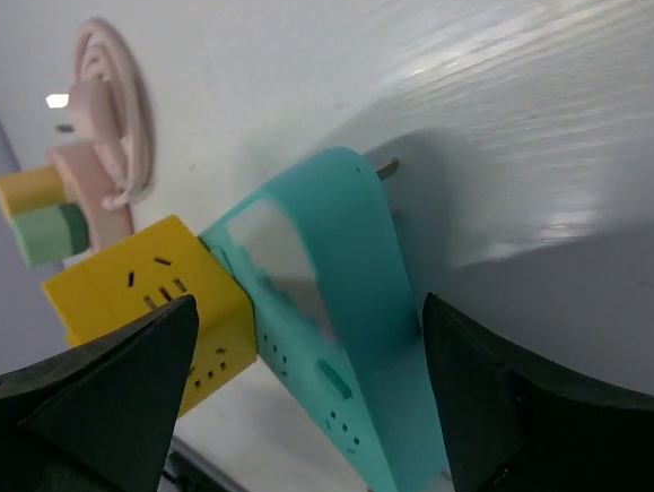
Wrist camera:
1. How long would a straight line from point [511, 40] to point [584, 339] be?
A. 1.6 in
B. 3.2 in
B
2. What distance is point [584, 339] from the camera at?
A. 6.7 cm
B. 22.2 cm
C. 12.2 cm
C
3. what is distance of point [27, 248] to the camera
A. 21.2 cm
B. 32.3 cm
B
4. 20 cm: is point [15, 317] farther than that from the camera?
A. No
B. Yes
B
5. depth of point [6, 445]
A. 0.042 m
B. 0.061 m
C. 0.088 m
B
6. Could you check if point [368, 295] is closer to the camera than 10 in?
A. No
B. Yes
B
